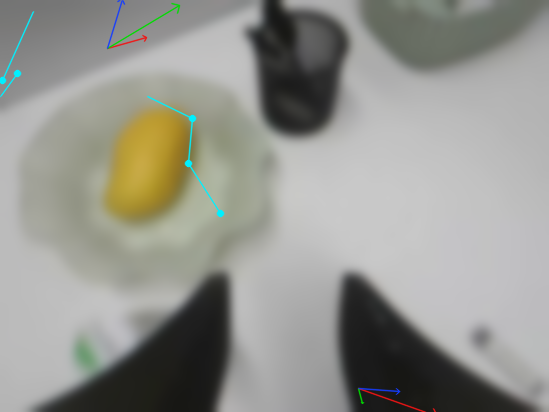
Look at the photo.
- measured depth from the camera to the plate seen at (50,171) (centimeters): 37.0
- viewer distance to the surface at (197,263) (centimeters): 34.2
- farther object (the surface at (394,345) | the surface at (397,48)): surface at (397,48)
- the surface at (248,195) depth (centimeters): 36.3
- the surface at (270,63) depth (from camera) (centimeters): 34.8
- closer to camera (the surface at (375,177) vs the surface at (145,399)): surface at (145,399)
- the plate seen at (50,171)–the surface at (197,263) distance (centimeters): 15.5
